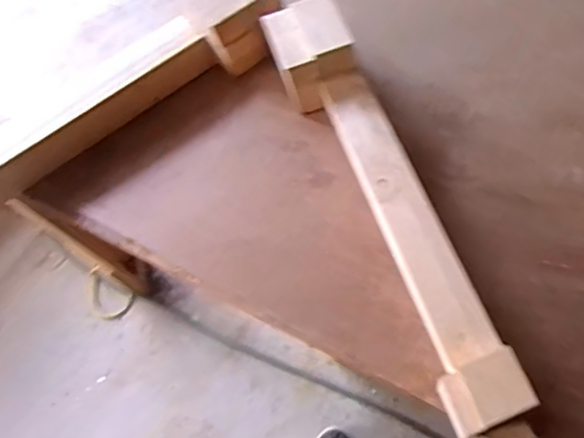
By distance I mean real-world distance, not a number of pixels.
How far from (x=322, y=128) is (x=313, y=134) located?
17 millimetres

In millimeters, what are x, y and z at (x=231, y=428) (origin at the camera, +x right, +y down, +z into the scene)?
(-139, 540, 1421)

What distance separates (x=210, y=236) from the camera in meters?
0.83

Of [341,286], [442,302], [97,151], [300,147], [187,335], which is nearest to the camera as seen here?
[442,302]

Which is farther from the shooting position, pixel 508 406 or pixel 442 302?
pixel 442 302

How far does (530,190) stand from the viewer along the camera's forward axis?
2.375ft

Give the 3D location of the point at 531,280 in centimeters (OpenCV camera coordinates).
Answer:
(33.1, 8.6, 68.0)

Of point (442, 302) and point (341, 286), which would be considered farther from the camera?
point (341, 286)

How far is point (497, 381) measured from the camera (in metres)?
0.54

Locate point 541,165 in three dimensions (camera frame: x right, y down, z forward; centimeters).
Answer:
(37.0, -8.0, 73.1)

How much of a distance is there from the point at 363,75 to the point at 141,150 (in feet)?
1.35

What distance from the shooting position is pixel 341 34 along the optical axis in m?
0.78

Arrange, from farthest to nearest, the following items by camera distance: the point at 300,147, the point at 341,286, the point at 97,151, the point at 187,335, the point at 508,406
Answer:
the point at 187,335, the point at 97,151, the point at 300,147, the point at 341,286, the point at 508,406

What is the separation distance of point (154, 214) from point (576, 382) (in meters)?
0.66

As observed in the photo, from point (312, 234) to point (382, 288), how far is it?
139 millimetres

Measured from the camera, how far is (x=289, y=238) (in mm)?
802

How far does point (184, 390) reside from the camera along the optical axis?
4.953 feet

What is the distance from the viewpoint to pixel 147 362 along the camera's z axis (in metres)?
1.59

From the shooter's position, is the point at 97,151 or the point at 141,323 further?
the point at 141,323

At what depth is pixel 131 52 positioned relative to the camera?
0.97 meters

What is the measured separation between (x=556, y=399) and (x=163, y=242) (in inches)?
23.55

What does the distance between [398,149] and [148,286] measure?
115.7 centimetres

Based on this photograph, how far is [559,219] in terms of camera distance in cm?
69.5
